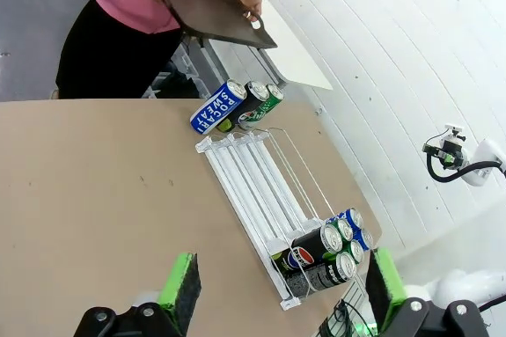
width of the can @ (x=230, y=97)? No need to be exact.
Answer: Somewhere near 5cm.
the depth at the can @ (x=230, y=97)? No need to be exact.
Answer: It's about 62cm away.
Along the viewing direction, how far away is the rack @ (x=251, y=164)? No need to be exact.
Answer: About 74cm from the camera.
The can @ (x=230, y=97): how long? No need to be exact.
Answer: Somewhere around 14cm.
